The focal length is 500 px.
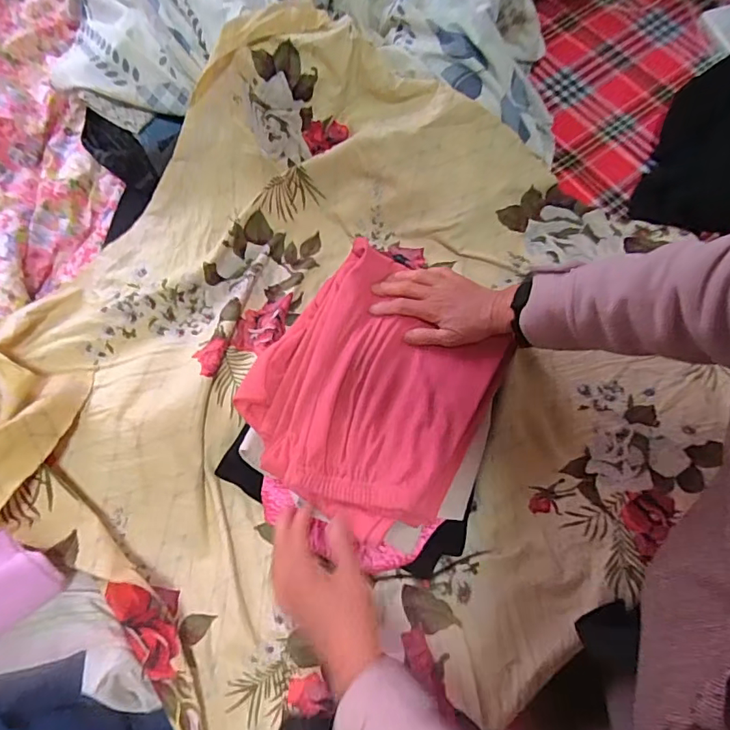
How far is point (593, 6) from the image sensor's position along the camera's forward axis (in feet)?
2.986

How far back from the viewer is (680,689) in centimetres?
23.5

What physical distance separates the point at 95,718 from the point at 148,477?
0.788 feet

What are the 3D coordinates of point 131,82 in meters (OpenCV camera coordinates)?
(-0.320, -0.387, 0.685)

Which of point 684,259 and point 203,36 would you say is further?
point 203,36

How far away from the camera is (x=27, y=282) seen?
698 millimetres

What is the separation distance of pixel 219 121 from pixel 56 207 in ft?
0.886

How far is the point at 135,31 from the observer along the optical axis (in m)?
0.684

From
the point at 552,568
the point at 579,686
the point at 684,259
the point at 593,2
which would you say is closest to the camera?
the point at 684,259

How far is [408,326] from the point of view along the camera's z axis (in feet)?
1.934

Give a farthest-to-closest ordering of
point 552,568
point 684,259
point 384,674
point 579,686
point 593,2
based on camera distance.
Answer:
point 593,2 → point 579,686 → point 552,568 → point 684,259 → point 384,674

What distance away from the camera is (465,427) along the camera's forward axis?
56.2cm

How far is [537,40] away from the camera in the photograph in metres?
0.835

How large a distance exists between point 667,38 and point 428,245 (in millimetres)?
638

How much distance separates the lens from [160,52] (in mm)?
673

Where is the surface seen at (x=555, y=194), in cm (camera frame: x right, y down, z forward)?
(29.2, -26.0, 76.5)

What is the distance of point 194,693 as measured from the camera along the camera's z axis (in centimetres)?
51.5

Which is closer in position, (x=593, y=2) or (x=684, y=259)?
(x=684, y=259)

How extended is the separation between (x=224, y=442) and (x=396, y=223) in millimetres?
394

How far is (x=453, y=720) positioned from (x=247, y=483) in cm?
33.6

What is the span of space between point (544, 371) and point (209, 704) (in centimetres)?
55.8

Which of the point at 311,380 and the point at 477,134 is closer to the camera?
the point at 311,380

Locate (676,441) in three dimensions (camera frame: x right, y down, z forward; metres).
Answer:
(0.384, 0.094, 0.617)
